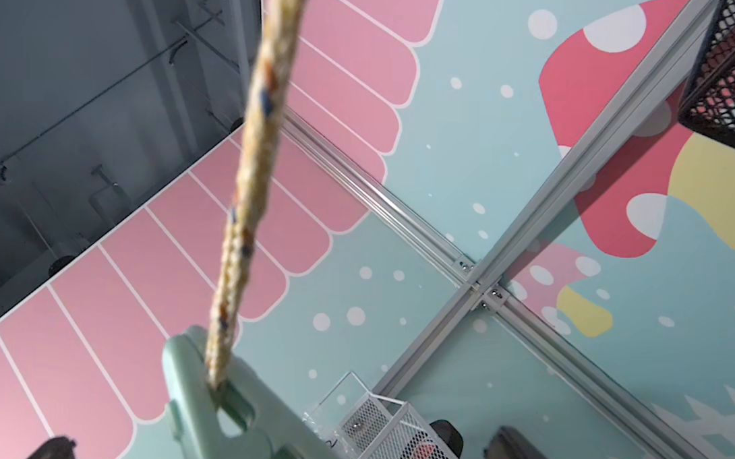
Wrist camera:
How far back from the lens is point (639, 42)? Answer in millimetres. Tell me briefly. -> Depth: 427 millimeters.
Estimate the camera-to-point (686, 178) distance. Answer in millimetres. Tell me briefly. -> About 478 millimeters.
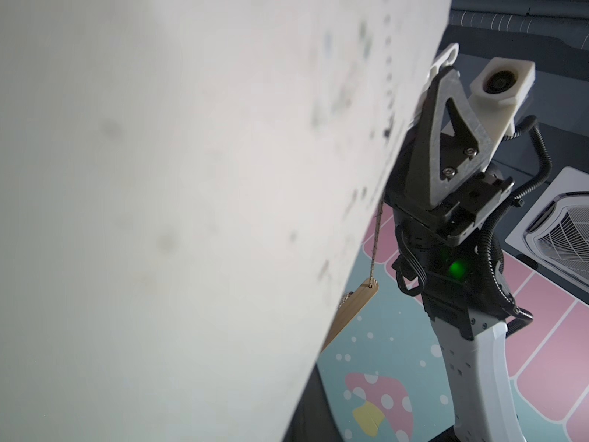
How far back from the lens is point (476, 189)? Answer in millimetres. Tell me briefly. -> Depth: 173 millimeters.
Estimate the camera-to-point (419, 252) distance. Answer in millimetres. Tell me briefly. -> About 243 millimeters.
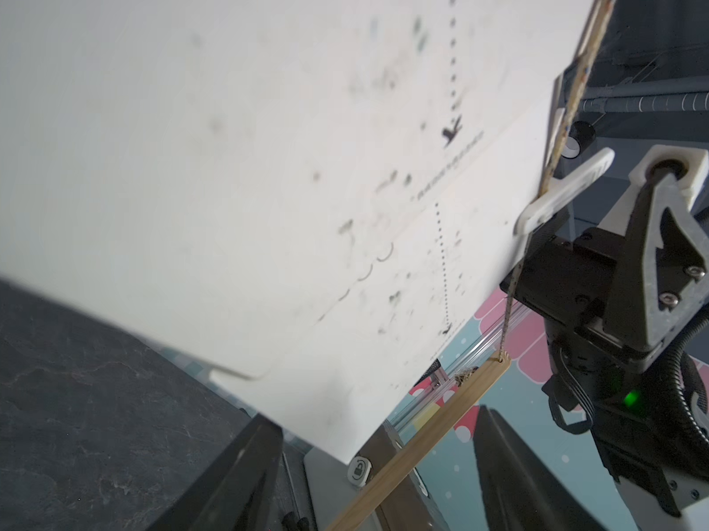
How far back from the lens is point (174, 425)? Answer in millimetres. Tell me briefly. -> Depth: 487 millimeters.
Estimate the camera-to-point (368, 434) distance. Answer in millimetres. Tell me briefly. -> About 165 millimeters.
